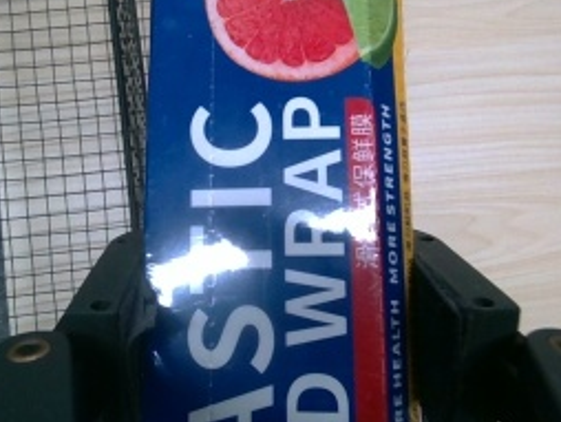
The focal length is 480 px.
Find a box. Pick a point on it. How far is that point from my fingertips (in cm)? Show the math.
Where the fingertips would meet: pixel (266, 264), depth ≈ 11.4 cm
Box: pixel (277, 241), depth ≈ 8.3 cm
Ahead = object depth - fingertip depth = 8.3 - 11.4 = -3.1 cm
Right of the fingertips ≈ -0.1 cm
Down from the fingertips ≈ -0.6 cm
Distance = sqrt(ahead^2 + right^2 + down^2) = sqrt((-3.1)^2 + (-0.1)^2 + (-0.6)^2) = 3.2 cm
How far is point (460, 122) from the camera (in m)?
0.38
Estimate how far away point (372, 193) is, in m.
0.08
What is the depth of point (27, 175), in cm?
35.5
